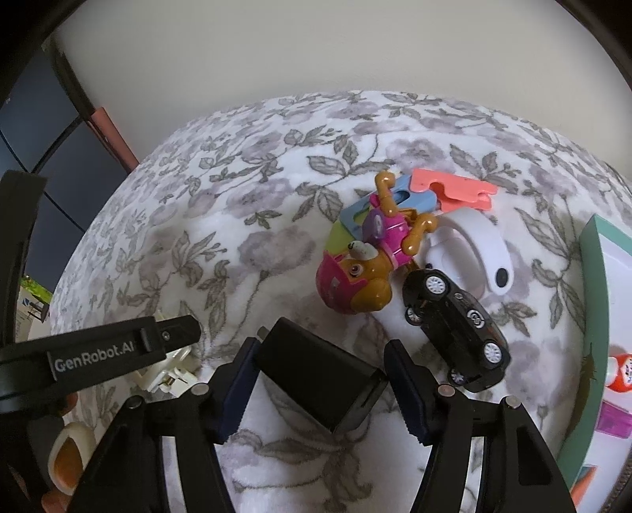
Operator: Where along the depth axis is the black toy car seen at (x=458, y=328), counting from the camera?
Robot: 9.7 cm
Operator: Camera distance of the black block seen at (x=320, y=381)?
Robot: 8.8 cm
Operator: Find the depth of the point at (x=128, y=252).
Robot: 25.8 cm
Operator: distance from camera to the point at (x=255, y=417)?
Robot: 12.6 cm
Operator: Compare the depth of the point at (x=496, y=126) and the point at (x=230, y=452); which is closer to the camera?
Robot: the point at (x=230, y=452)
